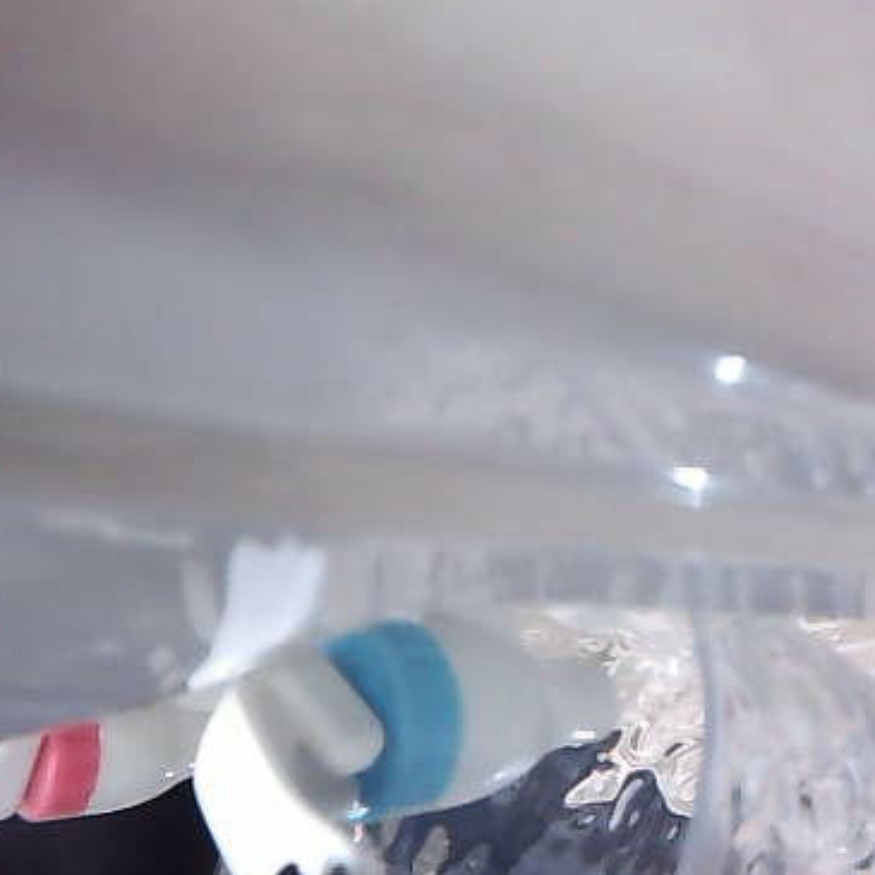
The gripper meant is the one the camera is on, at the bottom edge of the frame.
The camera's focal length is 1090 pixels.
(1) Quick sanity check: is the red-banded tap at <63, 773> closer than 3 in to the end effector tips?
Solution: No
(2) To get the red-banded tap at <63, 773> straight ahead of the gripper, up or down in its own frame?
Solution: Down
